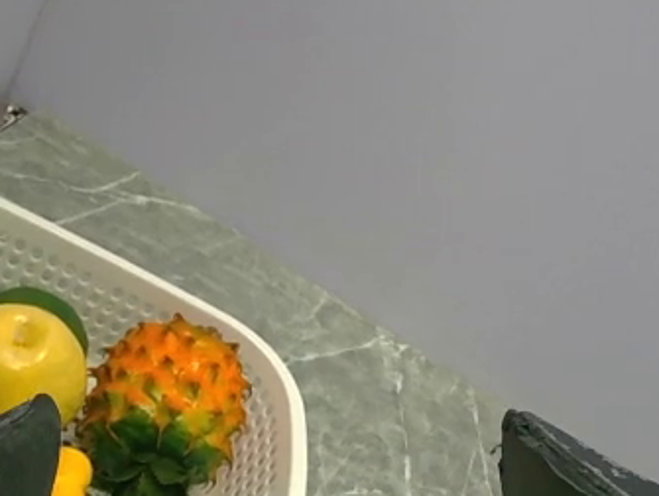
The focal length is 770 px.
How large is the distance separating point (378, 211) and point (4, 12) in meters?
0.374

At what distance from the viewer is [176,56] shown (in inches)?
28.75

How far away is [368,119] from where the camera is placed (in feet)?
2.395

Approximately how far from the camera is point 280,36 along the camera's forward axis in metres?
0.709

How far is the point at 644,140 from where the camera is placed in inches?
27.58

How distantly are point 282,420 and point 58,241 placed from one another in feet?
0.618

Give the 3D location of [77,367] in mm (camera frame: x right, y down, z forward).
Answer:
(-138, 65, 415)

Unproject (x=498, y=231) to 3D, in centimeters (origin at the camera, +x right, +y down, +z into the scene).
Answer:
(16.4, -1.5, 76.0)

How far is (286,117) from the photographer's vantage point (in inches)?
29.16

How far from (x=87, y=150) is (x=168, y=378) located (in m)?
0.384

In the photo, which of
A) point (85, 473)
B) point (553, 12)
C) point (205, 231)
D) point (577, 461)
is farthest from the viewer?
point (205, 231)

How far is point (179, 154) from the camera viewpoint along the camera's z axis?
0.775m

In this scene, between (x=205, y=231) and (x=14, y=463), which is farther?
(x=205, y=231)

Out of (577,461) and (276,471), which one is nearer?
(577,461)

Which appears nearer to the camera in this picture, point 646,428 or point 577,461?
point 577,461

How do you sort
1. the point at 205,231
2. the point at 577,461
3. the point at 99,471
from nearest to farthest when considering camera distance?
the point at 577,461, the point at 99,471, the point at 205,231

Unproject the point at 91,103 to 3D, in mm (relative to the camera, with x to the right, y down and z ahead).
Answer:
(-233, -140, 764)

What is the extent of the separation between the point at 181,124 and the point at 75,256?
0.927 ft

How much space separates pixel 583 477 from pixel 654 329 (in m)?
0.740

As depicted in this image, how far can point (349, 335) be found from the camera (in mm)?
774

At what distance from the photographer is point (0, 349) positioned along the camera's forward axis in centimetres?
38.6

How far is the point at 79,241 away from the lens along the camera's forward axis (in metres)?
0.508

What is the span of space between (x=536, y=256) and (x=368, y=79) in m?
0.238
